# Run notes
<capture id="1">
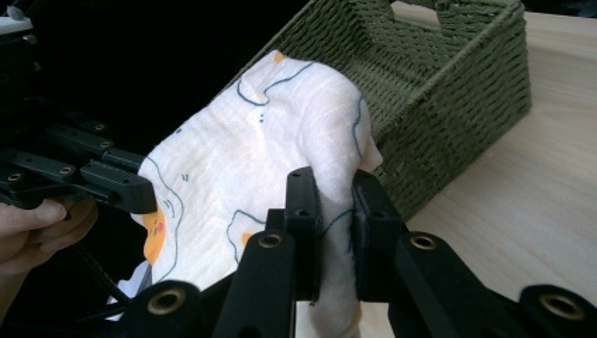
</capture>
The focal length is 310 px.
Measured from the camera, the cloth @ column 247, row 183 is 122 mm away.
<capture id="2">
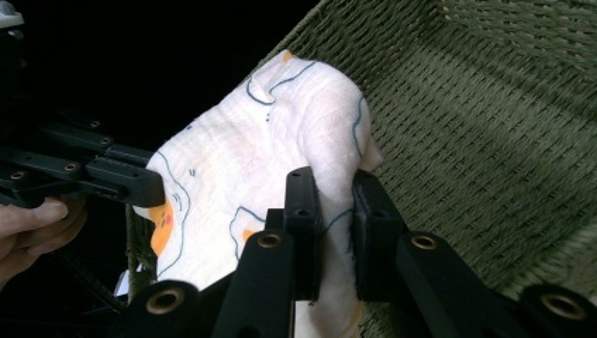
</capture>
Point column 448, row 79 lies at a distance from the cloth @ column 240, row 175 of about 245 mm.
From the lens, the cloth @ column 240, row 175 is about 130 mm away.
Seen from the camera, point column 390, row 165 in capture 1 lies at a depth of 249 mm.
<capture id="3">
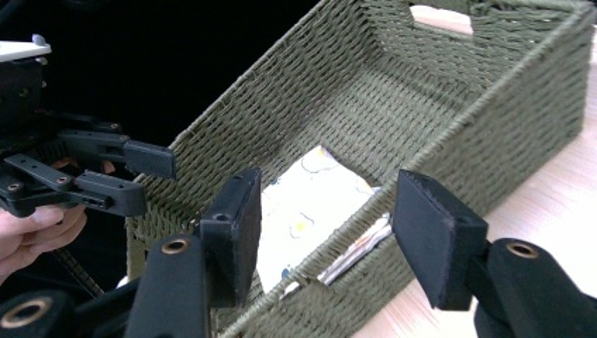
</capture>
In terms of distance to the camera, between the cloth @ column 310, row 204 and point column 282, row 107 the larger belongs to point column 282, row 107.
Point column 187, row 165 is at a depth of 390 mm.
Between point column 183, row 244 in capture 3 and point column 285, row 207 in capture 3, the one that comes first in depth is point column 183, row 244 in capture 3.
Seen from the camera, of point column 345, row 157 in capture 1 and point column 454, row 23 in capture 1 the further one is point column 454, row 23 in capture 1.
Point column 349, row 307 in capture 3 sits 231 mm from the camera.
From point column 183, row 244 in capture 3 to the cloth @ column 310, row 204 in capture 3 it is 257 mm.
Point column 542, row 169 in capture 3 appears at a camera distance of 249 mm.
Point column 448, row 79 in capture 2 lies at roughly 286 mm from the camera.
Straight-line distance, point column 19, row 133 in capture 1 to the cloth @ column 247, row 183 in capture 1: 162 mm.
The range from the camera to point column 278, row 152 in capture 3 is 432 mm.
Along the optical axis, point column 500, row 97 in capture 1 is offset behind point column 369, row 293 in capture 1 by 188 mm.
